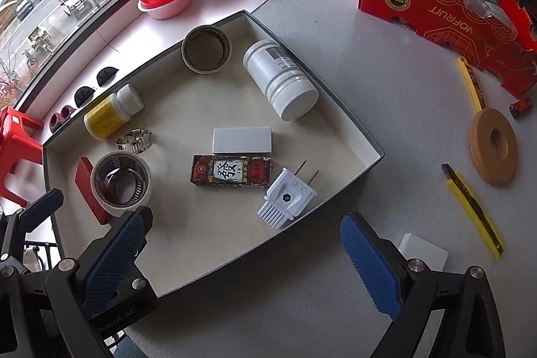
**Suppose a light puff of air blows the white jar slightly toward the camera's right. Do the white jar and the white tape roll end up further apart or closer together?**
further apart

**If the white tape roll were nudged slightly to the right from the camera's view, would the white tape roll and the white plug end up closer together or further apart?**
closer together

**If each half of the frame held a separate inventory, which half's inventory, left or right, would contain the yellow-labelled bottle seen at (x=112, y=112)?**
left

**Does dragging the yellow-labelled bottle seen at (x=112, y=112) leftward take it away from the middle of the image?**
yes

